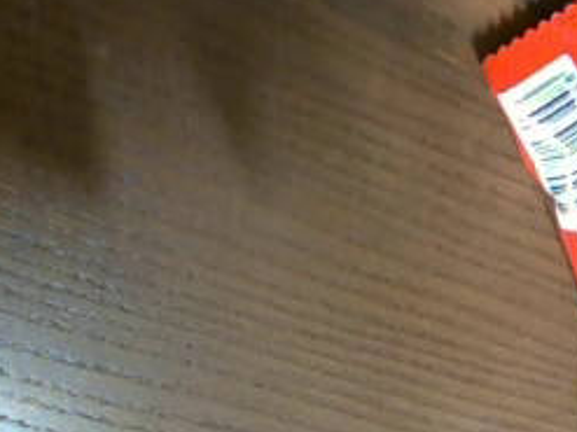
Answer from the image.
does the spot at pixel x=288, y=108 exceed 10 inches in distance from the camera
Answer:
no
Depth order question: does the spot at pixel x=80, y=318 come after the spot at pixel x=276, y=423 going away from the camera?
Answer:
no
Work out how far the spot at pixel x=274, y=356 is from the camera's viewpoint.
Answer:
6.0 inches, roughly.
